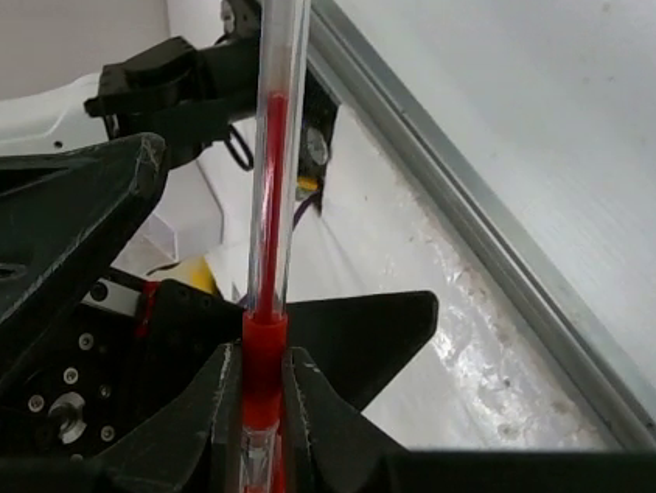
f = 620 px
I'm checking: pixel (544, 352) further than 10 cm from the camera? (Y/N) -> Y
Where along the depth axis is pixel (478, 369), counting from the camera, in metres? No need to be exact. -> Maybe 0.38 m.
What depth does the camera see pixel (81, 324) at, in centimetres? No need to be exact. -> I'd estimate 18 cm.
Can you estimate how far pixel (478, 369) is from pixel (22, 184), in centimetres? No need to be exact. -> Around 31 cm, point to point.
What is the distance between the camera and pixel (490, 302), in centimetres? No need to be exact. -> Its depth is about 35 cm.
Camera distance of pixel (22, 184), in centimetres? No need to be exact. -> I'd estimate 13 cm.
